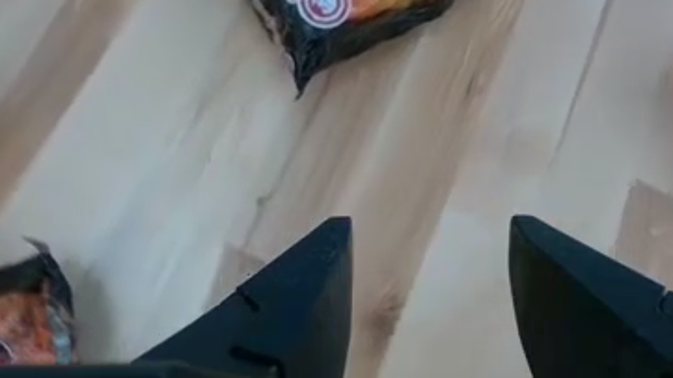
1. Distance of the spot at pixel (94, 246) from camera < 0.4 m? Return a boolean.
true
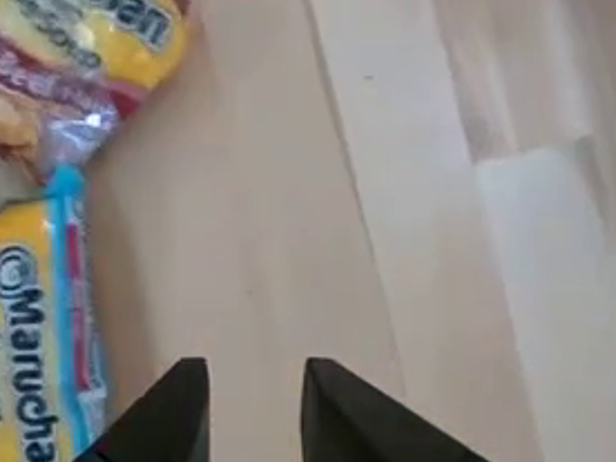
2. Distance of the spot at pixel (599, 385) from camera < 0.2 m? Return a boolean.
false
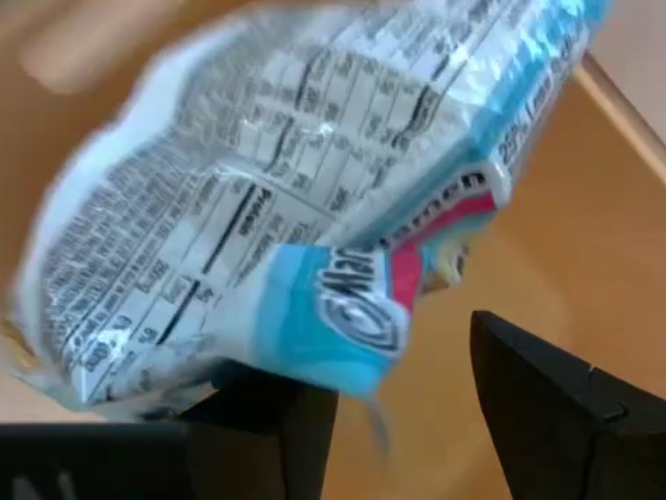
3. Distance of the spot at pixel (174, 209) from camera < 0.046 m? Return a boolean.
false
